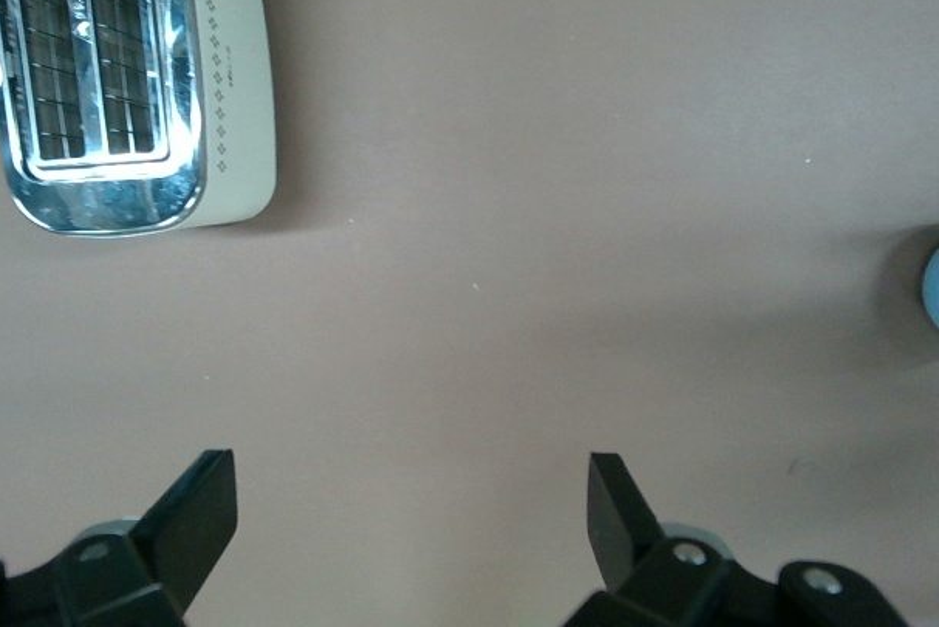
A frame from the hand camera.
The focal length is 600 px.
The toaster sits 44.1 cm from the gripper's fingertips.
